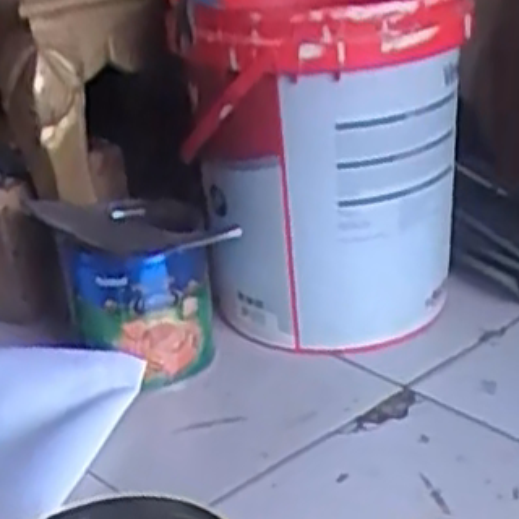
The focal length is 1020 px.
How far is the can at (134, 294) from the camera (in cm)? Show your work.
Edges: (148, 199), (149, 388)
Actual size ≈ 20.0 cm
Size in the image = √((149 - 148)² + (388 - 199)²) = 189 px
Depth = focal length · actual size / size in the image = 1020 · 20.0 / 189 = 107.9 cm
